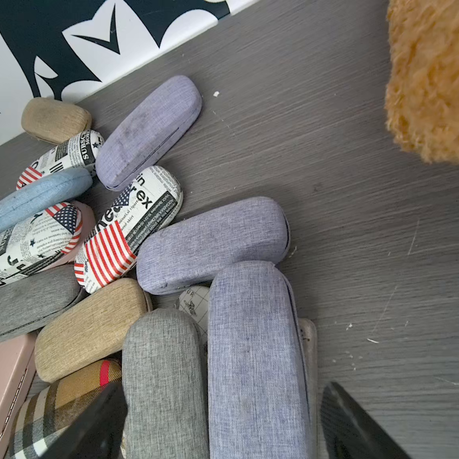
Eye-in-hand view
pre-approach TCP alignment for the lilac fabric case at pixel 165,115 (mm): left by 73 / up by 71
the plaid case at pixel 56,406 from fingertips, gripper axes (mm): left by 172 / down by 169 / forward by 107
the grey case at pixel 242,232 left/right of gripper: right
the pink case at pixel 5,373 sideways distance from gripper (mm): left by 268
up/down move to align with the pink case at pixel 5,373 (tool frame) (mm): down by 188
